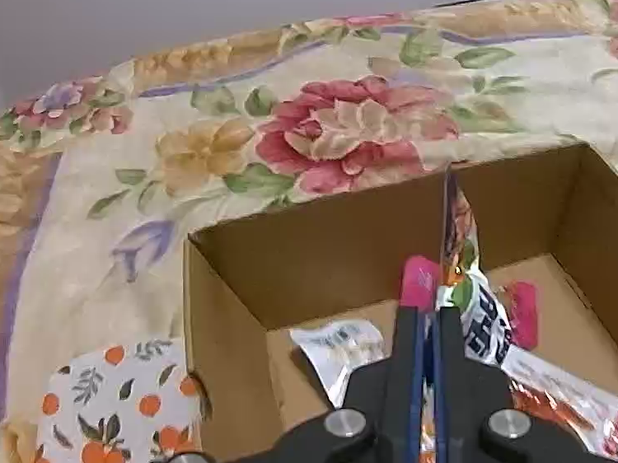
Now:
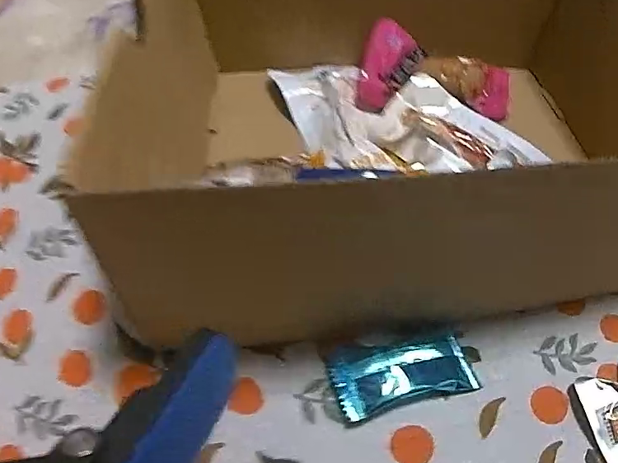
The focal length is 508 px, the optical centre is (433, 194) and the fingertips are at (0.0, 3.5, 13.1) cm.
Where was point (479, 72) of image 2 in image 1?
[508, 300]
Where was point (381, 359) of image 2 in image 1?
out of view
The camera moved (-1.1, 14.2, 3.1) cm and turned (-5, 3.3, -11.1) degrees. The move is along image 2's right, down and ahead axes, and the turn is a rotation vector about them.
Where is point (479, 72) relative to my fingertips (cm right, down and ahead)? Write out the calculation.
Same point in image 1: (508, 300)
Lens distortion: small
Corrected for the turn = (508, 300) rotated by (5, -3.3, 11.1) degrees = (461, 264)
Disparity in y = 264 − 72 = 192 px
Pixels from centre = 264 − 194 = 70 px
Depth = (focal length × move down − pixels from centre × move ahead) ÷ disparity = (508 × 14.2 − 70 × 3.1) ÷ 192 = (7213.6 − 217) ÷ 192 = 6996.6 ÷ 192 = 36.4 cm
Right of the camera ≈ 3.4 cm
Down from the camera ≈ -8.9 cm
From the fingertips = (right, down, depth) − fingertips = (3.4, -8.9, 36.4) − (0.0, 3.5, 13.1) = (3.4, -12.4, 23.3) cm
Between the fingers? no
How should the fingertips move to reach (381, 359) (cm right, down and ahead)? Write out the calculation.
Same point in image 1: out of view, so can't triangulate
Estimated depth ≈ 22.9 cm
Right of the camera ≈ -2.4 cm
Down from the camera ≈ 7.8 cm
From the fingertips = (right, down, depth) − fingertips = (-2.4, 7.8, 22.9) − (0.0, 3.5, 13.1) = (-2.4, 4.3, 9.8) cm
Between the fingers? no
